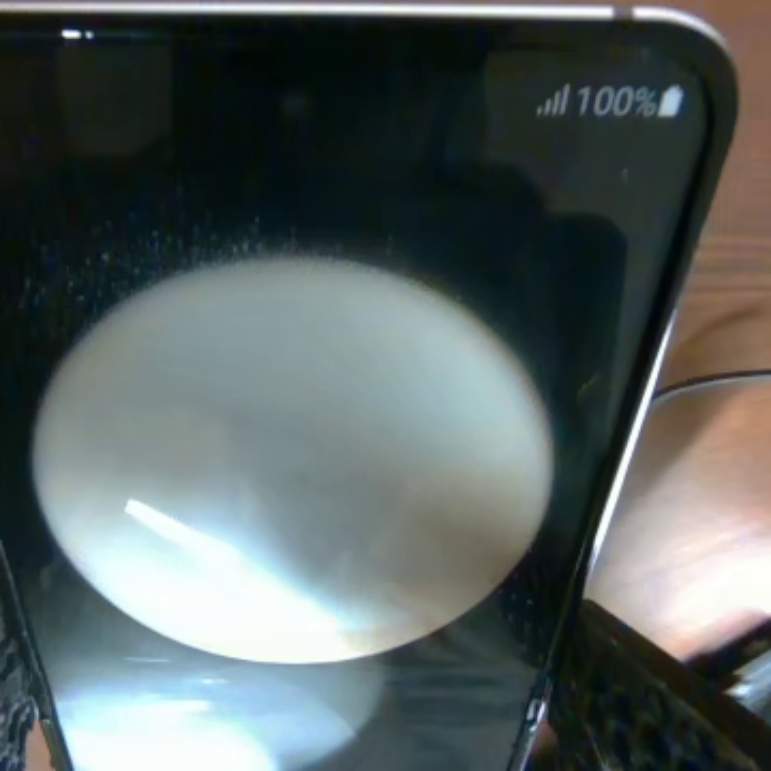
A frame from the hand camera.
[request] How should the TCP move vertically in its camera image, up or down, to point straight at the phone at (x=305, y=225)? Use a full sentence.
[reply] As shown by the wrist cam, the gripper reaches the phone in aim by moving up.
